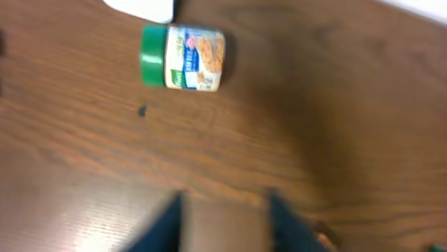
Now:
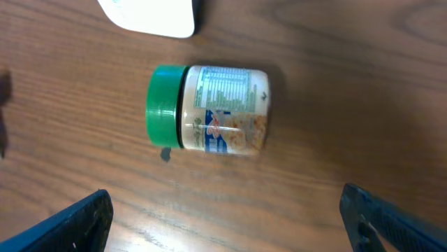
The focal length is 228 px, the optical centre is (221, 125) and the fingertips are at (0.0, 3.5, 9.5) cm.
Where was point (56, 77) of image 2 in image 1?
[49, 41]
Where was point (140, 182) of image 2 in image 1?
[119, 130]
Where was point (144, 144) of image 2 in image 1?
[125, 103]
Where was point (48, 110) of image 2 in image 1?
[40, 68]
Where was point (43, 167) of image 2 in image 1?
[34, 114]
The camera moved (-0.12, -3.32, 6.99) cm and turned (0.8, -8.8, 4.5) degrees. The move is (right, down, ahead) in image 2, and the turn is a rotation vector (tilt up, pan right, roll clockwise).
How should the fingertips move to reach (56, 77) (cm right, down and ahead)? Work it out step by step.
In image 1: (49, 41)
Lens distortion: small
Without the rotation = (49, 41) rotated by (-0.8, 8.8, -4.5) degrees = (94, 63)
Parallax in x = 94 - 56 = 38 px
Pixels from centre = 94 - 221 = -127 px
Depth = (focal length · move right - pixels from centre · move ahead) / parallax = (228 · (-0.12) - (-127) · 6.99) / 38 = (-27.36 - (-887.73)) / 38 = 860.37 / 38 = 22.6 cm
Right of the camera ≈ -16.6 cm
Down from the camera ≈ -4.8 cm
From the fingertips = (right, down, depth) - fingertips = (-16.6, -4.8, 22.6) - (0.0, 3.5, 9.5) = (-16.6, -8.3, 13.1) cm
Between the fingers? no
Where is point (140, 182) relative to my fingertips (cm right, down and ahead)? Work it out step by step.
In image 1: (119, 130)
Lens distortion: small
Without the rotation = (119, 130) rotated by (-0.8, 8.8, -4.5) degrees = (159, 139)
Parallax in y = 139 - 182 = -43 px
Pixels from centre = 139 - 125 = 14 px
Depth = (focal length · move down - pixels from centre · move ahead) / parallax = (228 · (-3.32) - 14 · 6.99) / (-43) = (-756.96 - 97.86) / (-43) = -854.82 / (-43) = 19.9 cm
Right of the camera = (x - centre x) · depth / focal length = (140 - 221) · 19.9 / 228 = -7.1 cm
Down from the camera = (y - centre y) · depth / focal length = (182 - 125) · 19.9 / 228 = 5.0 cm
From the fingertips = (right, down, depth) - fingertips = (-7.1, 5.0, 19.9) - (0.0, 3.5, 9.5) = (-7.1, 1.5, 10.4) cm
Between the fingers? no
